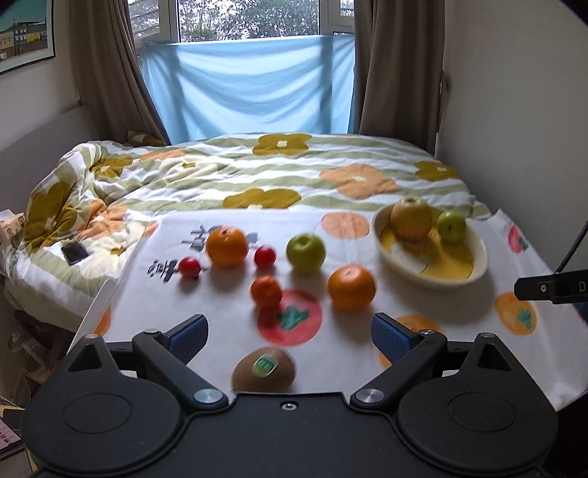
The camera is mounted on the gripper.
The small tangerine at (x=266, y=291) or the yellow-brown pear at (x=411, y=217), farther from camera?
The yellow-brown pear.
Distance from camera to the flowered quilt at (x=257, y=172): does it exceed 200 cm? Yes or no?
No.
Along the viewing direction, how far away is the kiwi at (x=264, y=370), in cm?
23.3 cm.
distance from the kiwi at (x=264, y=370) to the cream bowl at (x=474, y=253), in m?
0.371 m.
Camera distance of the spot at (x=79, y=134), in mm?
1132 mm.
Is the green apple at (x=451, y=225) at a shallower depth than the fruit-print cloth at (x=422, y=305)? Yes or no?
No.
